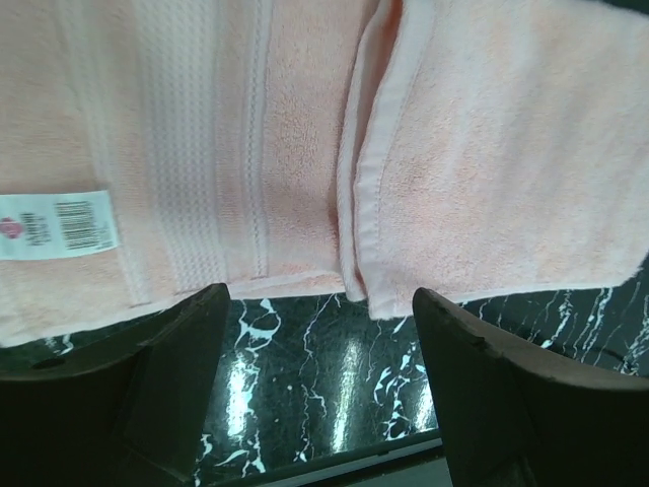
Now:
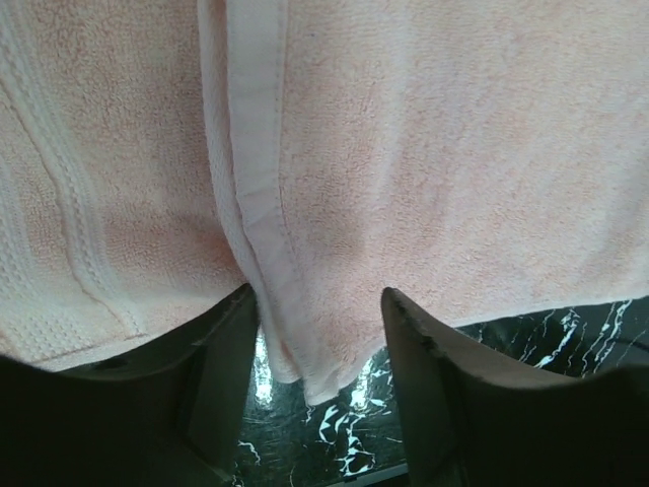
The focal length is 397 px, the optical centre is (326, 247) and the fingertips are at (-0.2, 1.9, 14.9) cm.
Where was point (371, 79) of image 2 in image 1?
[453, 99]
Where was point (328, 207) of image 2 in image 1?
[412, 186]
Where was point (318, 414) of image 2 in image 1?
[376, 374]
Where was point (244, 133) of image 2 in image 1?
[376, 125]
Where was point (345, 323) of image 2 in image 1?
[408, 277]
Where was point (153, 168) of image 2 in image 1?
[309, 147]
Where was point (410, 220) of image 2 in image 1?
[462, 203]
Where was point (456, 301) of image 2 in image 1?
[485, 274]
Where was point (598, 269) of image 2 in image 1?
[583, 258]
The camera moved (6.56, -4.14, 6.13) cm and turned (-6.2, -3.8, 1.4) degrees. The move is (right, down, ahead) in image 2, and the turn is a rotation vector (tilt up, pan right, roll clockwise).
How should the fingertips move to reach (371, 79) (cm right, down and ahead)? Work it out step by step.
In image 1: (453, 99)
Lens distortion: small
Without the rotation = (453, 99) rotated by (6.2, 3.8, -1.4) degrees = (485, 40)
Disparity in x = 485 - 371 = 114 px
Pixels from centre = 485 - 326 = 159 px
Depth = (focal length · move right - pixels from centre · move ahead) / disparity = (397 · 6.56 - 159 · 6.13) / 114 = (2604.32 - 974.67) / 114 = 1629.65 / 114 = 14.3 cm
Right of the camera = (x - centre x) · depth / focal length = (371 - 326) · 14.3 / 397 = 1.6 cm
Down from the camera = (y - centre y) · depth / focal length = (79 - 247) · 14.3 / 397 = -6.1 cm
From the fingertips = (right, down, depth) - fingertips = (1.6, -6.1, 14.3) - (-0.2, 1.9, 14.9) = (1.8, -8.0, -0.6) cm
Between the fingers? no
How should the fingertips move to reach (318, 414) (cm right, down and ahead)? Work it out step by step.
In image 1: (376, 374)
Lens distortion: small
Without the rotation = (376, 374) rotated by (6.2, 3.8, -1.4) degrees = (404, 328)
Disparity in x = 404 - 318 = 86 px
Pixels from centre = 404 - 326 = 78 px
Depth = (focal length · move right - pixels from centre · move ahead) / disparity = (397 · 6.56 - 78 · 6.13) / 86 = (2604.32 - 478.14) / 86 = 2126.18 / 86 = 24.7 cm
Right of the camera = (x - centre x) · depth / focal length = (318 - 326) · 24.7 / 397 = -0.5 cm
Down from the camera = (y - centre y) · depth / focal length = (414 - 247) · 24.7 / 397 = 10.4 cm
From the fingertips = (right, down, depth) - fingertips = (-0.5, 10.4, 24.7) - (-0.2, 1.9, 14.9) = (-0.3, 8.5, 9.8) cm
Between the fingers? no
